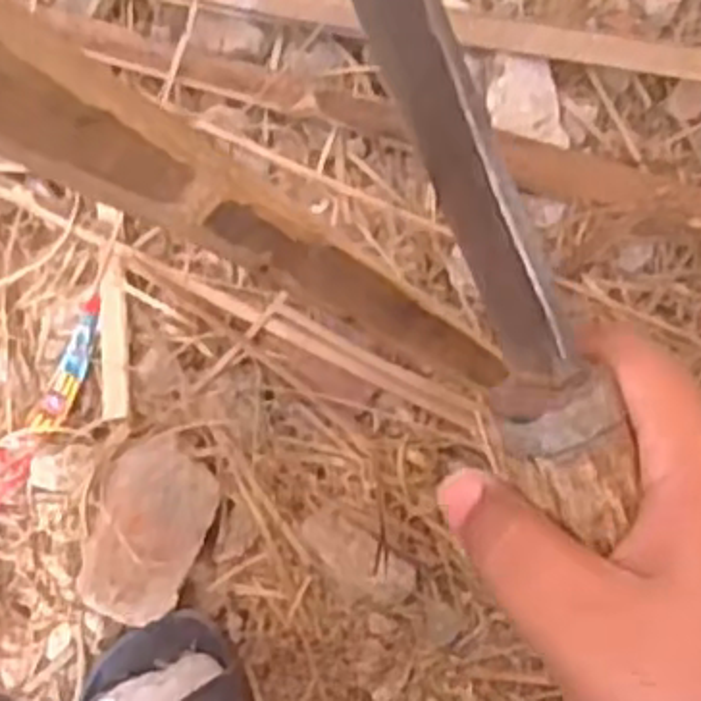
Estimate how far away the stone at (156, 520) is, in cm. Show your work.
Edges: (177, 441), (100, 614)
Real span ≈ 11.2 cm
Apparent span = sqrt((177 - 100)^2 + (614 - 441)^2) = 189 px
Focal length ≈ 1110 px
Depth = focal length * real span / apparent span = 1110 * 11.2 / 189 = 65.8 cm
